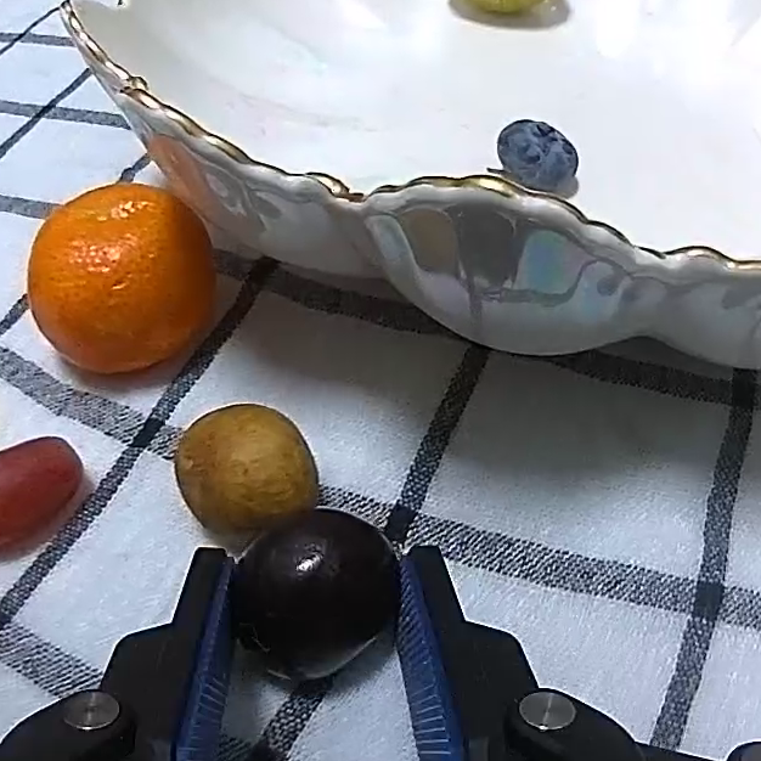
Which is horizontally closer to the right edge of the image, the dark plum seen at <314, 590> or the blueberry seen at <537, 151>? the blueberry
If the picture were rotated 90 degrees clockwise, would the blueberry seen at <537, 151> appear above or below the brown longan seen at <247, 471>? below
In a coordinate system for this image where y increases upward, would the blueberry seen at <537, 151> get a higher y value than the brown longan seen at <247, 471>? yes
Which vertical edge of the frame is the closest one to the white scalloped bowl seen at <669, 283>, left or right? right
